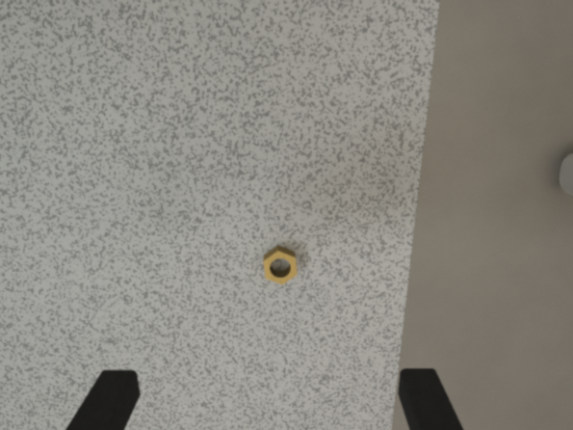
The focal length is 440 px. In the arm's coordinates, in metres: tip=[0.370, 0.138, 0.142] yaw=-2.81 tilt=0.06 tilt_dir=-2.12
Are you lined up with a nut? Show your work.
Nut: at (283, 274)
Where the gripper would land: (270, 275)
Gap right in the image ≈ 0.008 m
Gap up in the image ≈ -0.001 m
Image right, in the arm's axes = (cos(yaw), sin(yaw)) = (cos(-2.81), sin(-2.81)) = (-0.946, -0.326)
Image up, in the arm's axes = (-sin(yaw), cos(yaw)) = (0.326, -0.946)
Move = gap right * image right + gap up * image up = 0.008 * (-0.946, -0.326) + (-0.001) * (0.326, -0.946) = (-0.008, -0.002) m
Goal = tip + move = (0.370, 0.138) + (-0.008, -0.002) = (0.362, 0.136) m
Distance to move = sqrt((-0.008)^2 + (-0.002)^2) = 0.008 m
Lined up (within 0.02 m)? 0.008 < 0.02, so yes
